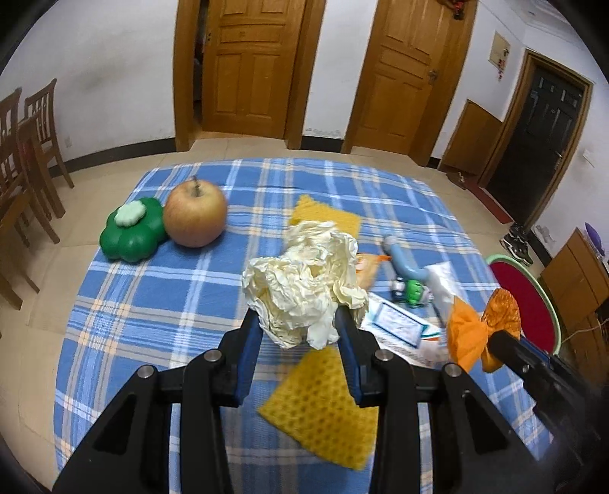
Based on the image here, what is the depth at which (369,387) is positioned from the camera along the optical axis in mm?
65

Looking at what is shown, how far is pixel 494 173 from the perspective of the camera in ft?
6.677

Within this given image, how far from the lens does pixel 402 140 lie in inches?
79.87

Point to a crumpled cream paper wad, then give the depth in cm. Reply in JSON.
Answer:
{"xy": [301, 296], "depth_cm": 9.9}

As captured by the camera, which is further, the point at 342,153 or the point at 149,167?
the point at 342,153

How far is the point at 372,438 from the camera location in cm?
11.6

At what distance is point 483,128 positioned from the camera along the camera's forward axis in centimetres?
167.6

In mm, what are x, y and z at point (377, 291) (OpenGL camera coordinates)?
(76, -41, -225)

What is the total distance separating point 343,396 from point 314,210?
8.09 inches

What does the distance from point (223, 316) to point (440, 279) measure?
0.219m

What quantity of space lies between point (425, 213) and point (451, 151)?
2322 mm

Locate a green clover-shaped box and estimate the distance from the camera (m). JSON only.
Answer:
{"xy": [131, 233], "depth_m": 0.194}

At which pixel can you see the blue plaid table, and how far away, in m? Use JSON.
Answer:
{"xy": [152, 304], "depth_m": 0.176}

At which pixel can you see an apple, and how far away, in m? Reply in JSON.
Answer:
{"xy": [195, 214], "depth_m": 0.194}

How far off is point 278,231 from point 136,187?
250 mm

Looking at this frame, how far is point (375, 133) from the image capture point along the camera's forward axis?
6.385ft

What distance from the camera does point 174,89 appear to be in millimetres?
1154

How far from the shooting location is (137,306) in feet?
0.560

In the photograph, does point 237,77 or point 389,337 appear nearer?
point 389,337

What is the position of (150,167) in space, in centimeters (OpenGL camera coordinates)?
(-108.2, 60.7, -135.0)

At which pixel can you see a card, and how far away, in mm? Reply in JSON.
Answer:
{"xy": [396, 323], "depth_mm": 181}

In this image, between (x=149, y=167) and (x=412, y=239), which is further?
(x=149, y=167)
